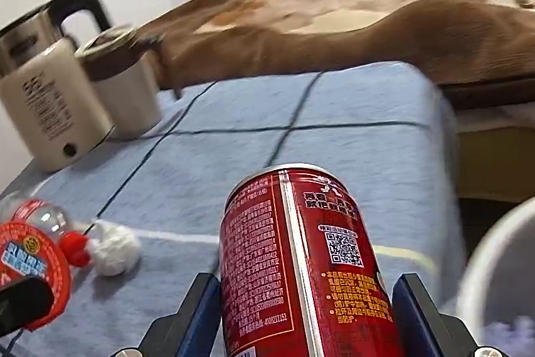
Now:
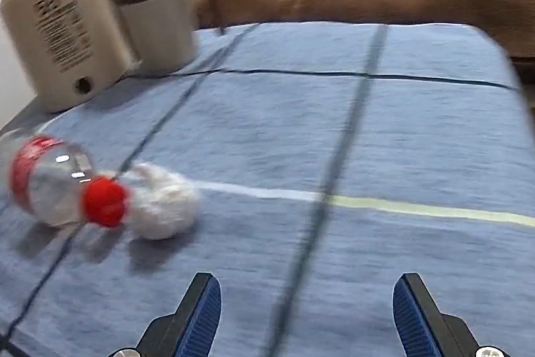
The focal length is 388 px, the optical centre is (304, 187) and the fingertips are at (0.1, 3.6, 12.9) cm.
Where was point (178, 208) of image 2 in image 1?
[120, 253]
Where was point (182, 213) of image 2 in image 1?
[124, 256]
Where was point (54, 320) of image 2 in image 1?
[41, 336]
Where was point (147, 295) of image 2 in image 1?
[103, 316]
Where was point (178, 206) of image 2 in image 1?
[120, 251]
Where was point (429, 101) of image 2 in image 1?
[335, 148]
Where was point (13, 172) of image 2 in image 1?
[10, 229]
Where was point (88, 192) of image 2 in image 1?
[62, 243]
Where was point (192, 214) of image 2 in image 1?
[132, 257]
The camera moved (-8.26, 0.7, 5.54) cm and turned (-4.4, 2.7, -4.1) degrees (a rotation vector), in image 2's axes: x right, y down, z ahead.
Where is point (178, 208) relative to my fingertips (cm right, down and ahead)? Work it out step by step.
Same point in image 1: (120, 253)
Lens distortion: too large to triangulate
Estimated depth ≈ 21.0 cm
Right of the camera ≈ -7.1 cm
Down from the camera ≈ 1.2 cm
Offset = (right, down, depth) − fingertips = (-7.1, 1.2, 21.0) − (0.1, 3.6, 12.9) = (-7.2, -2.4, 8.1) cm
Between the fingers? no
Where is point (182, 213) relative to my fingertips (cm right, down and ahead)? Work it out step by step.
Same point in image 1: (124, 256)
Lens distortion: too large to triangulate
Estimated depth ≈ 21.2 cm
Right of the camera ≈ -6.9 cm
Down from the camera ≈ 1.4 cm
Offset = (right, down, depth) − fingertips = (-6.9, 1.4, 21.2) − (0.1, 3.6, 12.9) = (-7.0, -2.2, 8.3) cm
Between the fingers? no
